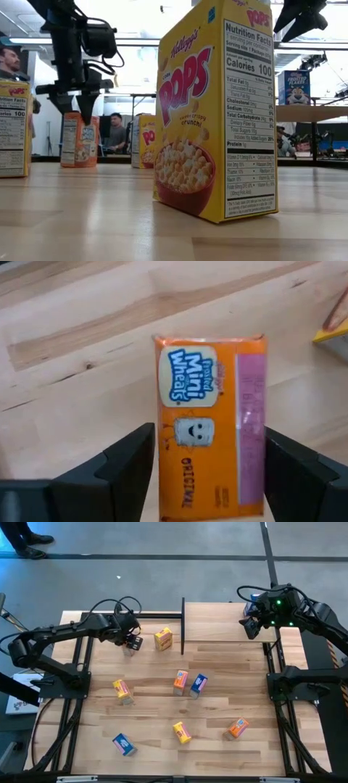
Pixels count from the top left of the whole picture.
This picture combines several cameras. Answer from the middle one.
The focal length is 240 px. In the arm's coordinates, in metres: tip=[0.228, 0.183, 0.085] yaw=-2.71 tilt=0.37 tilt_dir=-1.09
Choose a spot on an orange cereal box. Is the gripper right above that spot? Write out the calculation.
Orange cereal box: at (210, 424)
Going straight down, the gripper lands at: (205, 434)
Offset right in the image ≈ 0.000 m
Offset up in the image ≈ 0.008 m
Image right, in the arm's axes = (cos(yaw), sin(yaw)) = (cos(-2.71), sin(-2.71)) = (-0.908, -0.418)
Image up, in the arm's axes = (-sin(yaw), cos(yaw)) = (0.418, -0.908)
Move = offset right × image right + offset up × image up = 0.000 × (-0.908, -0.418) + 0.008 × (0.418, -0.908) = (0.003, -0.007) m
New position = tip + move = (0.228, 0.183) + (0.003, -0.007) = (0.231, 0.176) m
Distance to move = √(0.003² + (-0.007)²) = 0.008 m
Lined up (within 0.02 m)? 0.008 < 0.02, so yes
